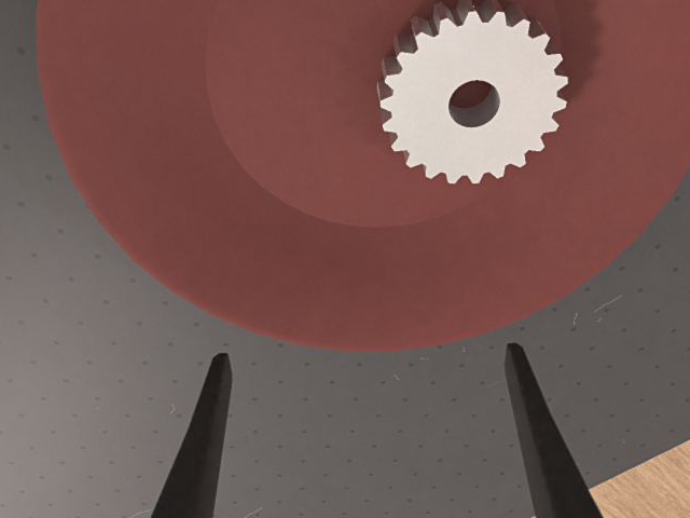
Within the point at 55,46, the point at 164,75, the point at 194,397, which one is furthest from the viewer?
the point at 194,397

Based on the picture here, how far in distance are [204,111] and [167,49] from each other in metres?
0.02

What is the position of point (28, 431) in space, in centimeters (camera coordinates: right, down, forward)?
(-13.6, 7.4, 32.2)

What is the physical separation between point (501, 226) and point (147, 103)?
122 mm

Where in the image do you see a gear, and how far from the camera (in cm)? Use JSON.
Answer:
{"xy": [458, 60], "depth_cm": 20.6}

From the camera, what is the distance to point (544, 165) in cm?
24.1

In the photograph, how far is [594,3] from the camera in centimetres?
20.6

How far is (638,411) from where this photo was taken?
33.3 centimetres

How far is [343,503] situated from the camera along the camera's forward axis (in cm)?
36.7

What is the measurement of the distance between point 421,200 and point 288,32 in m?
0.07

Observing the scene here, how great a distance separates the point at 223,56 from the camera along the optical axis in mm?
217

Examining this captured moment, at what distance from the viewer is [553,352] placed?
12.04 inches

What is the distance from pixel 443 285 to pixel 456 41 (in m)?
0.09

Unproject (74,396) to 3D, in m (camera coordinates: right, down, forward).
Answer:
(-0.112, 0.057, 0.310)

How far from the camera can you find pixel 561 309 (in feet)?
0.95

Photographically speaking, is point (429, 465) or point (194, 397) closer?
point (194, 397)

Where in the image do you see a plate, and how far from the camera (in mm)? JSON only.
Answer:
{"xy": [312, 178], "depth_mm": 244}

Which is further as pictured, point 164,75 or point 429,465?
point 429,465

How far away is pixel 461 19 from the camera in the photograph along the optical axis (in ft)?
0.66
